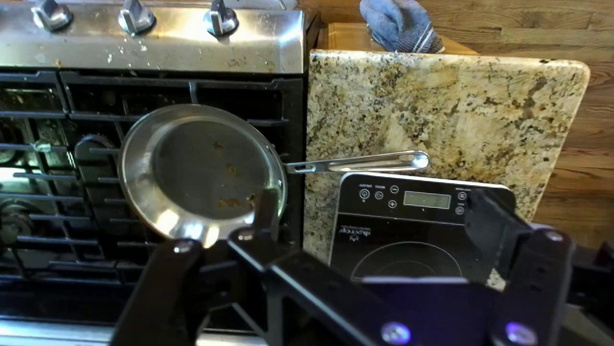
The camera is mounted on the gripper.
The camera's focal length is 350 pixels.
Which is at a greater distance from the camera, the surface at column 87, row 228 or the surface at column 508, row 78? the surface at column 87, row 228
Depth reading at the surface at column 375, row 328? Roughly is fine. roughly 3 in
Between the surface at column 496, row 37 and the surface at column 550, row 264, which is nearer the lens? the surface at column 550, row 264
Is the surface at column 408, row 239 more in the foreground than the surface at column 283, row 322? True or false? false
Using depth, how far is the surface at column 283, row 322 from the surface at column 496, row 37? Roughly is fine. roughly 63 in
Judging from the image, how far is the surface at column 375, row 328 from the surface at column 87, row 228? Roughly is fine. roughly 30 in
